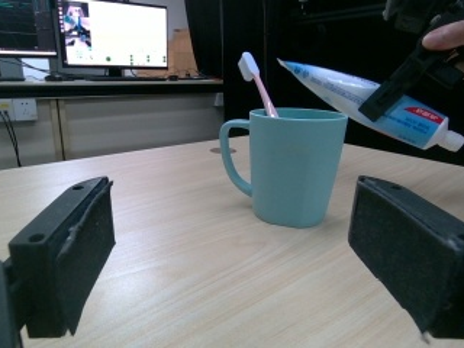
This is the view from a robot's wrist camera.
**Where along the depth axis is the toothbrush at (250, 71), counting from the camera?
[a] 0.332 meters
[b] 0.151 meters
[c] 0.102 meters
[d] 0.224 meters**
a

**The cup at (295, 139) less wide than 0.3 meters?
[a] Yes
[b] No**
a

**Tell me: the toothpaste tube at (412, 123) or the cup at (295, 139), which is nearer the camera?
[a] the toothpaste tube
[b] the cup**
b

**What is the Euclidean distance between the toothpaste tube at (412, 123) and the cup at (295, 139)?
[a] 0.292 meters
[b] 0.157 meters**
b

